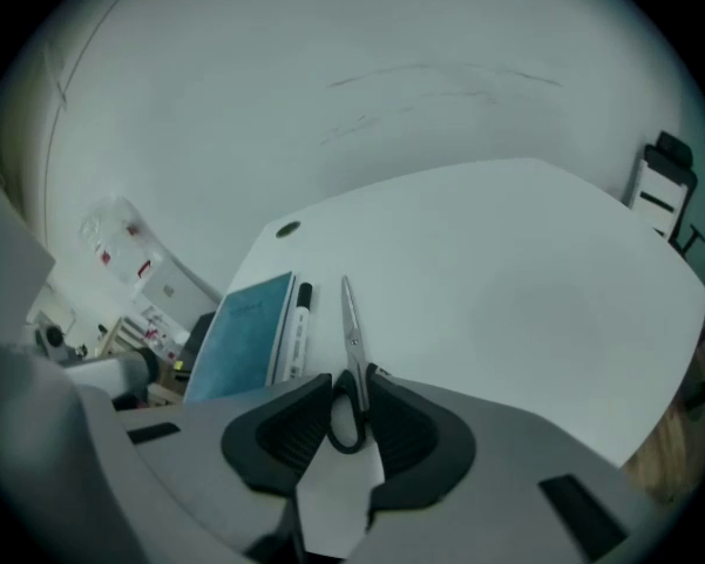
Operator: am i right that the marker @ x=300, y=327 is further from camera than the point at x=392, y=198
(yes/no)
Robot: no
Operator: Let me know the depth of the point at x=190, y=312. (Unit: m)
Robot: Looks like 0.816 m.
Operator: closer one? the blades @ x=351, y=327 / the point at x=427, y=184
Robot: That would be the blades @ x=351, y=327.
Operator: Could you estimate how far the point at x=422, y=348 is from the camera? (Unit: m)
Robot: Somewhere near 0.138 m.
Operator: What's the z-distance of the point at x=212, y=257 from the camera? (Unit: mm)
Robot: Looks like 793 mm.
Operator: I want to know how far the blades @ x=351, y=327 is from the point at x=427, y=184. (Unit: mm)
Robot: It comes to 363 mm.
